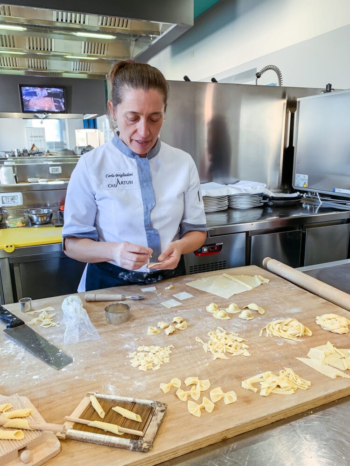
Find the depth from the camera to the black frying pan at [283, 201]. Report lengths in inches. 113.7 inches
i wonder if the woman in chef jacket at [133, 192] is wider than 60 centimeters No
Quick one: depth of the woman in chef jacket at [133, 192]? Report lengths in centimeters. 172.0 centimeters
